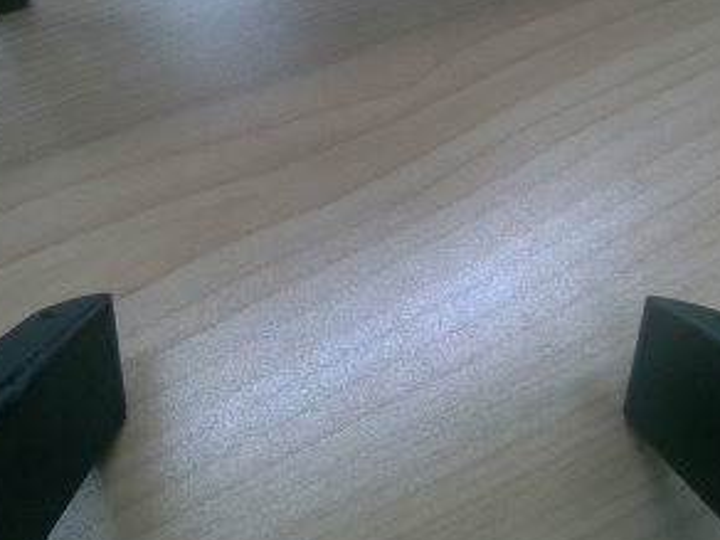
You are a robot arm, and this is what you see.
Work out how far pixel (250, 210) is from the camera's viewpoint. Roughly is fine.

~12 cm

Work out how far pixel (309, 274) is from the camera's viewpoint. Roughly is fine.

~11 cm

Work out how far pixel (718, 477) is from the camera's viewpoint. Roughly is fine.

~7 cm

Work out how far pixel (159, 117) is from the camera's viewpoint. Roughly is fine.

~13 cm

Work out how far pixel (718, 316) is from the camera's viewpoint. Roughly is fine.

~8 cm

